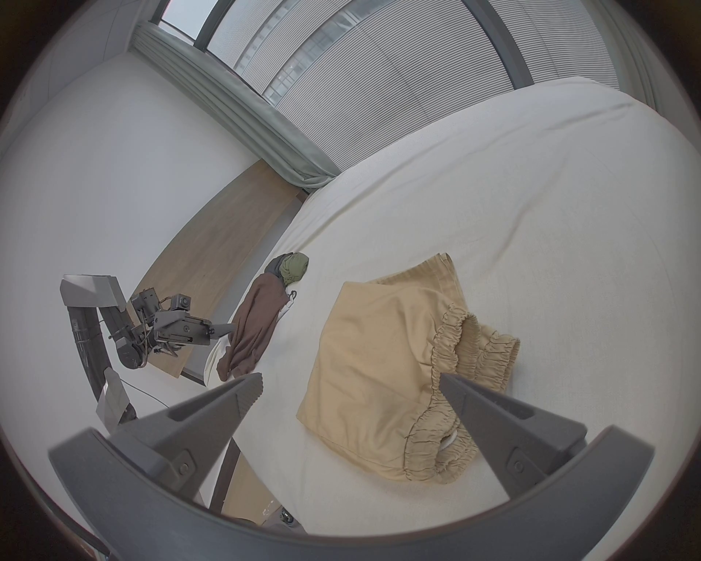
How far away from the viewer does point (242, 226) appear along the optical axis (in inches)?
40.45

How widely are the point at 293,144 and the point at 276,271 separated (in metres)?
0.98

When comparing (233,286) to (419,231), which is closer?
(419,231)

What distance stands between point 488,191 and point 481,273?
18.3cm

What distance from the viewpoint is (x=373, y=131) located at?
100.8 centimetres

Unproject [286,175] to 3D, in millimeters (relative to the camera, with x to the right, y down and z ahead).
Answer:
(-448, -757, 1213)

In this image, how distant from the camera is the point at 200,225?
854 mm

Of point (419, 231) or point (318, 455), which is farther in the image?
point (419, 231)

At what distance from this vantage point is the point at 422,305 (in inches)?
8.46

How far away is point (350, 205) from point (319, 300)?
393 mm

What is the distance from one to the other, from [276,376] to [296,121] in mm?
1489

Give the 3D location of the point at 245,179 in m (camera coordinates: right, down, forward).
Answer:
(-0.691, -0.674, 1.066)

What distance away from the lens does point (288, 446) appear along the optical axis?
23.7 cm

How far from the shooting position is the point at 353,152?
115.7 cm

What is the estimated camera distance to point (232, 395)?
0.06m

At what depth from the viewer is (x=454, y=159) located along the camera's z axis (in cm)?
40.5

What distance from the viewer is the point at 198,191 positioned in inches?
34.78

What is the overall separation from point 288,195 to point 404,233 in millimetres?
1199

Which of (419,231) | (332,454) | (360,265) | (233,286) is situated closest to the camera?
(332,454)

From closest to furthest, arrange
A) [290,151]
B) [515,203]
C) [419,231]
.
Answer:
[515,203]
[419,231]
[290,151]

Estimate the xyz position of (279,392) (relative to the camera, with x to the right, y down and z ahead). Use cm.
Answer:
(-14.1, 22.2, 33.2)

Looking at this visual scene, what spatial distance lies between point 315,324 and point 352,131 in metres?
1.26

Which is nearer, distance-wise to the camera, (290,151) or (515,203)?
(515,203)
